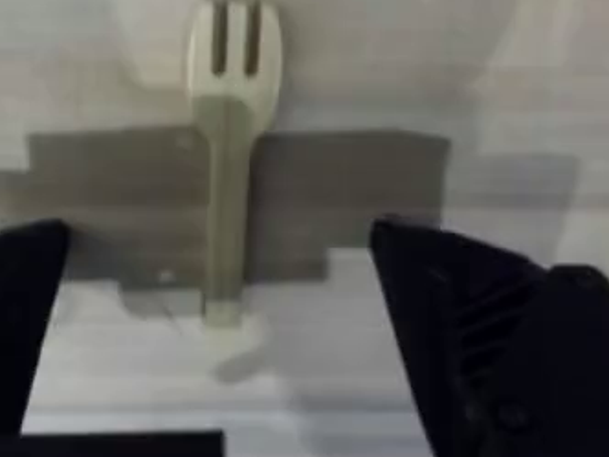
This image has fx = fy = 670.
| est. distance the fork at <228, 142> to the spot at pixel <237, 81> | 0.018 m |
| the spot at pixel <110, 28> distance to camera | 0.169 m |
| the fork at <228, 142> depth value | 0.187 m |
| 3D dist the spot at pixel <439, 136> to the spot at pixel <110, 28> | 0.098 m |
